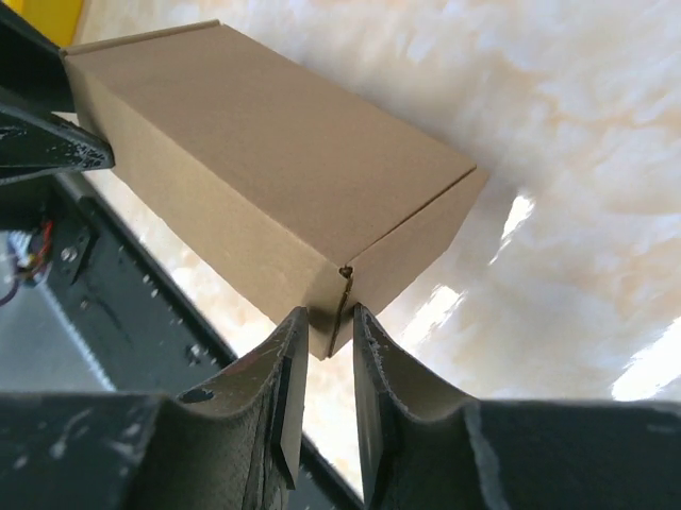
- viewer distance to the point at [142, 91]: 7.0in
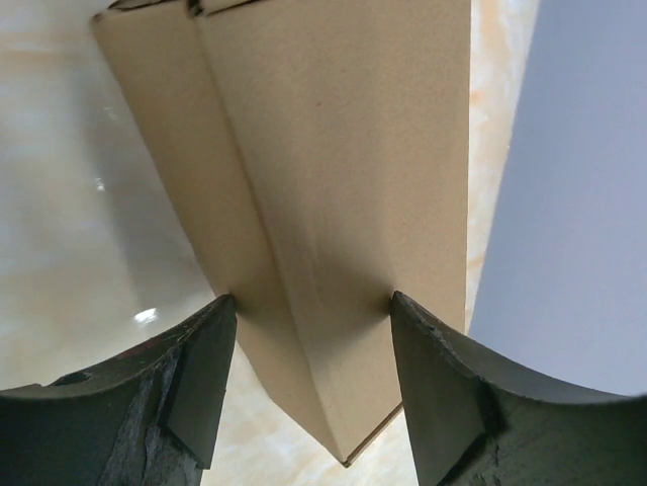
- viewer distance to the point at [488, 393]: 2.6in
